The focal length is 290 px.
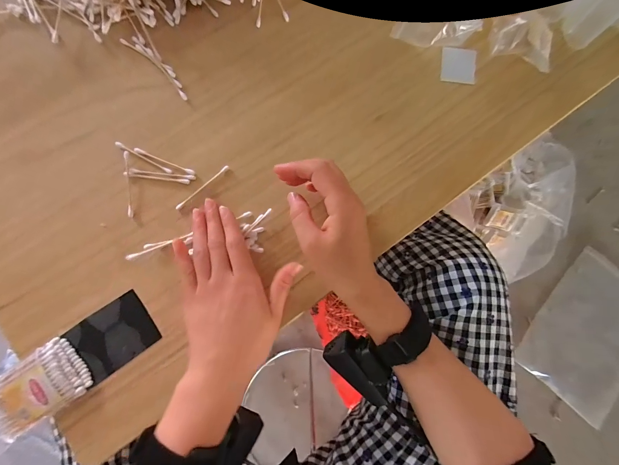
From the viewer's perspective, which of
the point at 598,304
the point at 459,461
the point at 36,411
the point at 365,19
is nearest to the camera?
the point at 459,461

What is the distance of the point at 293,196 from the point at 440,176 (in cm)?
16.9

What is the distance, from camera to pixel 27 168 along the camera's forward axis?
12.82 inches

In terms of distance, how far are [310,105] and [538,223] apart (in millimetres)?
779

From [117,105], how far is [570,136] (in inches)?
53.80

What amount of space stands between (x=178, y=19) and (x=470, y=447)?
52.4cm

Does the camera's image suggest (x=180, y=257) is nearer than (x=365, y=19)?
Yes

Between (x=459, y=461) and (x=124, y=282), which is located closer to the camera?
(x=459, y=461)

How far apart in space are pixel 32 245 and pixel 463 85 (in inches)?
20.20

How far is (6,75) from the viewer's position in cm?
33.0

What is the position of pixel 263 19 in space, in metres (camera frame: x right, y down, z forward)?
(-0.053, -0.249, 0.337)

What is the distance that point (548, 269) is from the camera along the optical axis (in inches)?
36.83

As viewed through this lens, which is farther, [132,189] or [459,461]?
[132,189]

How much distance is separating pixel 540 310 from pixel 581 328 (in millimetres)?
233

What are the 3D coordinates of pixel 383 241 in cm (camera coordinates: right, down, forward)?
(8.0, 1.0, 31.1)

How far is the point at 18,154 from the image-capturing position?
1.073 feet

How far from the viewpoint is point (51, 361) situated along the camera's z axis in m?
0.282

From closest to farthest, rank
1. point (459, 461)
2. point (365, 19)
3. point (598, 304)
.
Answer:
point (459, 461), point (365, 19), point (598, 304)

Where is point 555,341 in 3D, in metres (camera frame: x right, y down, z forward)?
(0.883, 0.392, 1.037)

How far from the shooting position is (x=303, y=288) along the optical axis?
0.303 metres

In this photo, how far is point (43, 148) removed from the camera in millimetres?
328

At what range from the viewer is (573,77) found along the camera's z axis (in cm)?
34.3

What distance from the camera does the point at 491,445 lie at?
246mm
